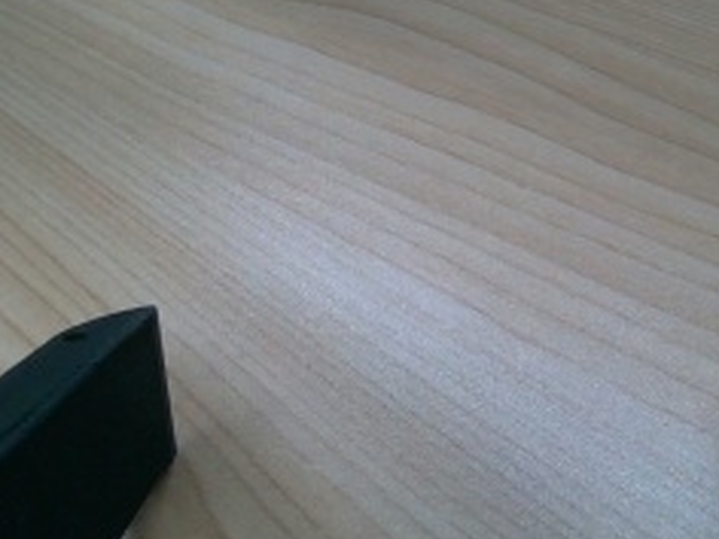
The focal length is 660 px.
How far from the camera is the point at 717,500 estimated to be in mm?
100

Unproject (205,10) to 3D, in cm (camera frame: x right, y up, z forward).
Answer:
(-4.4, 7.5, 19.7)

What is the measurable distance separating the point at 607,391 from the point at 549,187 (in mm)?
51

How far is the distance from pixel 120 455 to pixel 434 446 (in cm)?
5.2

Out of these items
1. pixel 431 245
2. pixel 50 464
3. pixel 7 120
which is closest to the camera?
pixel 50 464

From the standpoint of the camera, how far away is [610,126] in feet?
0.513

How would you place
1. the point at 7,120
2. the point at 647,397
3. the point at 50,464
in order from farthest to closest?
1. the point at 7,120
2. the point at 647,397
3. the point at 50,464

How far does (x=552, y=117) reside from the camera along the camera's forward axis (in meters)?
0.160

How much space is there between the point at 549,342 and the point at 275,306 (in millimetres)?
53

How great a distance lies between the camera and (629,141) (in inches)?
6.00

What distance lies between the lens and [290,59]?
0.180 m

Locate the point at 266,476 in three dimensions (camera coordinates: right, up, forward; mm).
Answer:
(-15, -34, 109)

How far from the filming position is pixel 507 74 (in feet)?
0.560

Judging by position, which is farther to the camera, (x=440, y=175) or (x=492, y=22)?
(x=492, y=22)

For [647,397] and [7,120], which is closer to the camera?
[647,397]

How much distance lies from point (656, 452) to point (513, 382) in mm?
27

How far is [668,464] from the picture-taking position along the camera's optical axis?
0.343 ft

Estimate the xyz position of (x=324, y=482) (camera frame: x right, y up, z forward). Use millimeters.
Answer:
(-5, -35, 108)

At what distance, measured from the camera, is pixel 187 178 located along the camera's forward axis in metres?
0.154

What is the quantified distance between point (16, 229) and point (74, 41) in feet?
0.228

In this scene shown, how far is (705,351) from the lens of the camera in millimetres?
117

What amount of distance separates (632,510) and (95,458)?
0.078 metres

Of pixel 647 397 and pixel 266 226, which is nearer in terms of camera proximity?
pixel 647 397
